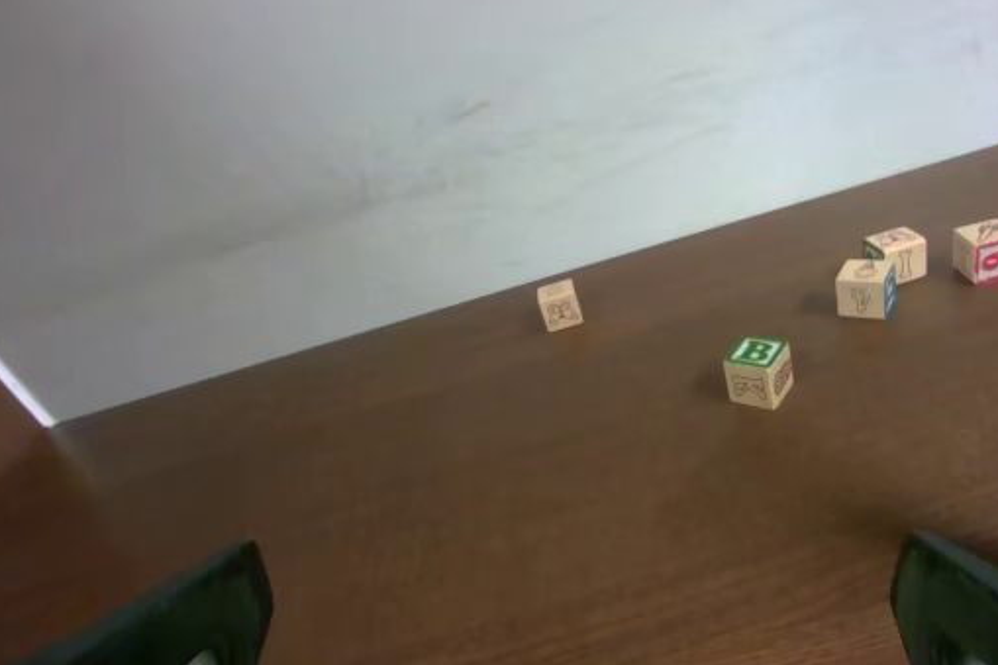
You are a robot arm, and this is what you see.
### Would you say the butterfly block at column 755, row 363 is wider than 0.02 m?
yep

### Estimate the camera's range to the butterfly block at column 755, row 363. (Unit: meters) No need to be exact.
Maybe 0.37 m.

